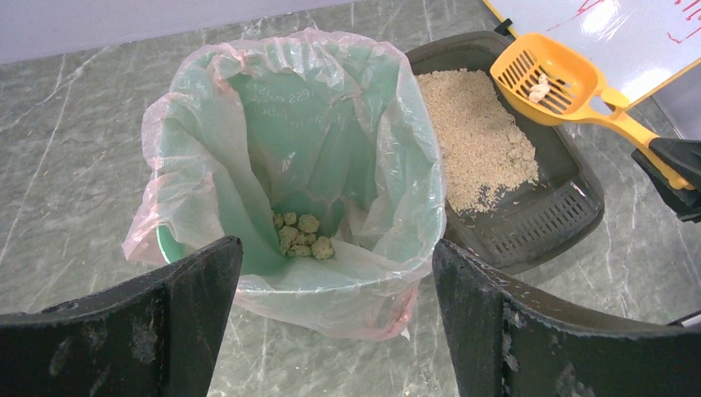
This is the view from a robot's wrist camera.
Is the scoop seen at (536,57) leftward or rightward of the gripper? Right, no doubt.
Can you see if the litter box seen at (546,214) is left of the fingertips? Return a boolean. false
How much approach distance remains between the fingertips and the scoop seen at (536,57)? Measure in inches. 12.4in from the fingertips.
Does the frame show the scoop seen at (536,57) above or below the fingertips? In the frame, the scoop seen at (536,57) is above the fingertips.
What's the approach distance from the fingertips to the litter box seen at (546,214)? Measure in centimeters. About 21.3cm.
